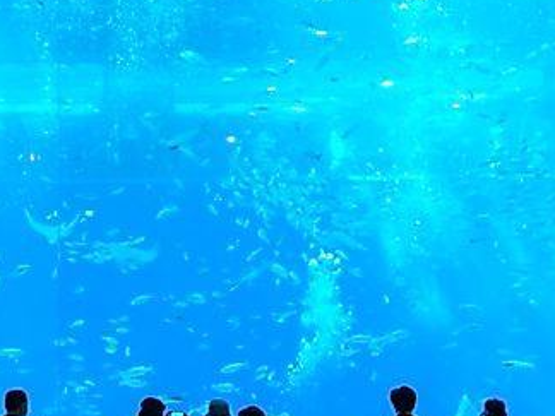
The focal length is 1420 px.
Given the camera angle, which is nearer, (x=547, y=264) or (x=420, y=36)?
(x=420, y=36)

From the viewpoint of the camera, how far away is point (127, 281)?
34.8 m

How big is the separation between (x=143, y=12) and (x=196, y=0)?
130 cm

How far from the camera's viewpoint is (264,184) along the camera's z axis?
30.5m

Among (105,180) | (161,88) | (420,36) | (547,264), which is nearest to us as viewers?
(105,180)

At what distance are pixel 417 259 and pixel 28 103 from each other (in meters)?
14.8

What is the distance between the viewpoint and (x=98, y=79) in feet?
69.1

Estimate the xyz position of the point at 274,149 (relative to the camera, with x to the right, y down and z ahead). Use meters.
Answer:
(-0.06, -1.22, 29.95)

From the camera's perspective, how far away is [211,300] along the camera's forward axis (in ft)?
114

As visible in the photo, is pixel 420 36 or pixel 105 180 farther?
pixel 420 36

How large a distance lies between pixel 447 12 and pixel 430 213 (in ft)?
16.2

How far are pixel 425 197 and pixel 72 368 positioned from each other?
896 centimetres

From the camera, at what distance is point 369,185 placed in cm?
3267

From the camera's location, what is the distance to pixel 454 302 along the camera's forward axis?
37.6 metres

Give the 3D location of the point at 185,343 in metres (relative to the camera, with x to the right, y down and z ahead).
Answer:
(-2.37, 3.50, 36.62)

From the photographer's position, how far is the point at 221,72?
84.3 ft

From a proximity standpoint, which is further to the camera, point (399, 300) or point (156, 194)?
point (399, 300)

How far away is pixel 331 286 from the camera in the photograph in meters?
33.0

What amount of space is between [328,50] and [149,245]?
20.1 ft

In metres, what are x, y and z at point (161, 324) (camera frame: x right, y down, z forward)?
(-2.88, 2.91, 35.33)

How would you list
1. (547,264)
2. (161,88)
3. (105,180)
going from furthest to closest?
1. (547,264)
2. (161,88)
3. (105,180)

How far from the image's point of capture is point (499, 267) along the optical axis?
39.8 m

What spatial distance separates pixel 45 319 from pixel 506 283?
49.7 feet
